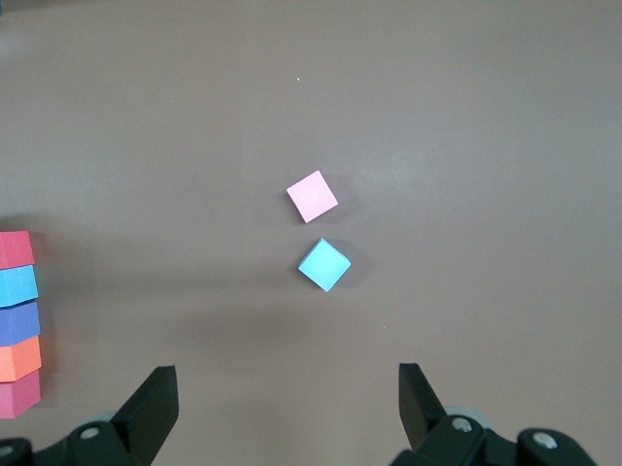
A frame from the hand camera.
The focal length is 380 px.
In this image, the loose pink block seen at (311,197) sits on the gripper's right.
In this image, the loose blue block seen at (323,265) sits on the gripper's right.
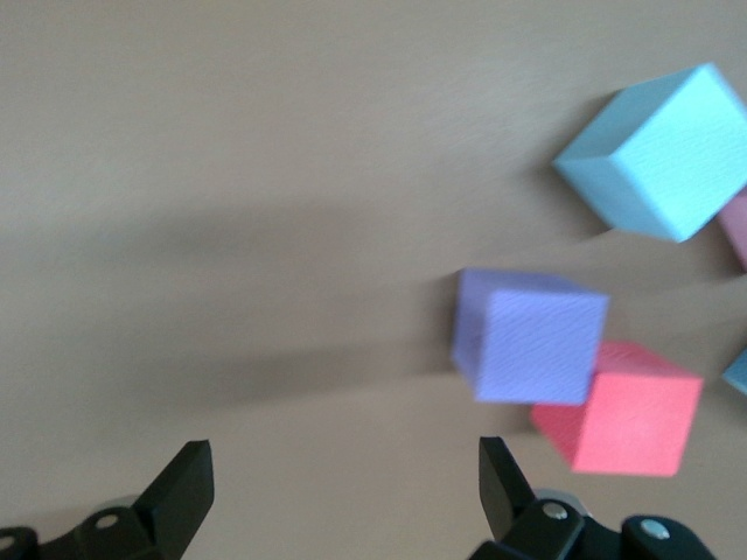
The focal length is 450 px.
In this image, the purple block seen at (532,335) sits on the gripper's right.
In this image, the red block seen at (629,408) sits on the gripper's right.
